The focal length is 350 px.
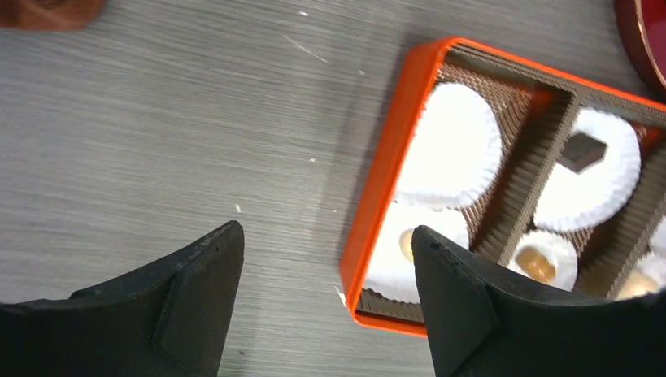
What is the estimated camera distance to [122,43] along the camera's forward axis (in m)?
0.230

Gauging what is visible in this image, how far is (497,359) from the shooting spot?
7.2 centimetres

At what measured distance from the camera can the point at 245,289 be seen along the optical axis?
29.6cm

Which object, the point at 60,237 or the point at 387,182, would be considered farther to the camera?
the point at 60,237

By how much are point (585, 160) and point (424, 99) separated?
0.148m

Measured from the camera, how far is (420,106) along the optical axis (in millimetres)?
203

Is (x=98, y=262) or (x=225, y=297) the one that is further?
(x=98, y=262)

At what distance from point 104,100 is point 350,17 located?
17.9cm

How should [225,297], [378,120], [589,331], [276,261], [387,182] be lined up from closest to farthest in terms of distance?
[589,331] → [225,297] → [387,182] → [378,120] → [276,261]

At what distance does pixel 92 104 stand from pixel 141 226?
94 millimetres

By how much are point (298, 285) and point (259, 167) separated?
0.353 feet

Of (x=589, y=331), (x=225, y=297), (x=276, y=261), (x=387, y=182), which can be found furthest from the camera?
(x=276, y=261)

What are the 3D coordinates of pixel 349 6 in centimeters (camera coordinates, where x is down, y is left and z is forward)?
(-12.3, -1.1, 23.7)

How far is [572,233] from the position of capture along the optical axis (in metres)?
0.297

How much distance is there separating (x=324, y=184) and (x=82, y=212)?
18.4 cm

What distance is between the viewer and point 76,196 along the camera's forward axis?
0.258m

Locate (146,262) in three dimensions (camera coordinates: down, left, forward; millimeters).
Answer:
(59, 149, 279)

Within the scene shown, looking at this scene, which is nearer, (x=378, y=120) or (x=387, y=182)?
(x=387, y=182)

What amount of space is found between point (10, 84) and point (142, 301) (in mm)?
256

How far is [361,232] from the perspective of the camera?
254 mm

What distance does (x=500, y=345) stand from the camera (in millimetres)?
70

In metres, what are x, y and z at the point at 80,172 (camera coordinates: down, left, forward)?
(-0.012, 0.184, 0.253)

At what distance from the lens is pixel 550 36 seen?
256mm
